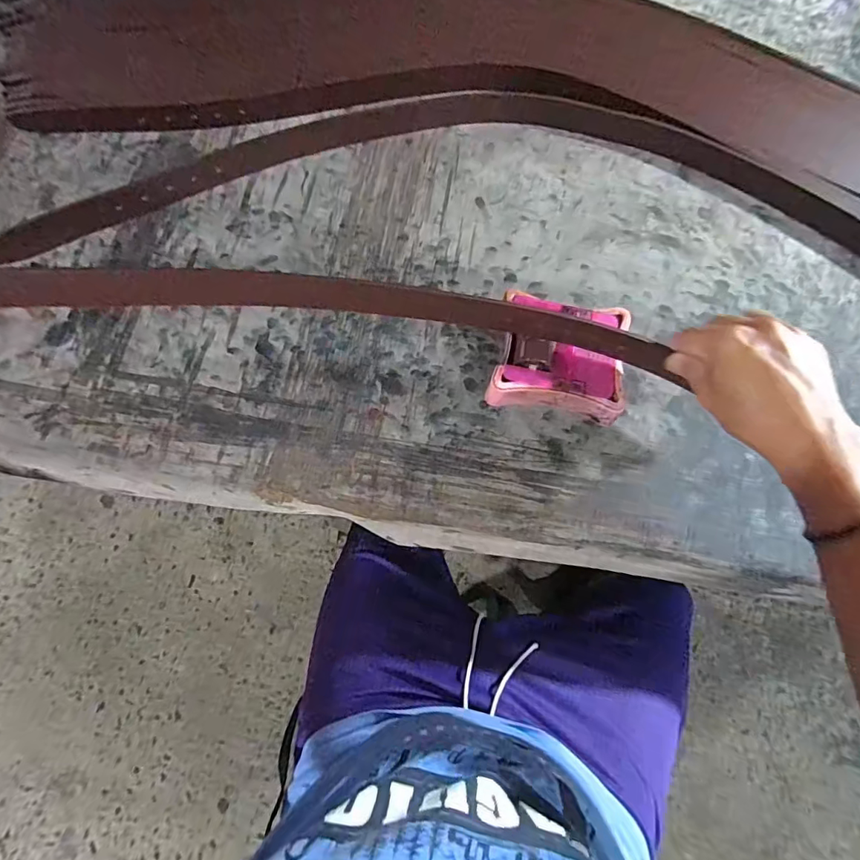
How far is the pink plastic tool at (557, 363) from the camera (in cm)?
45.4
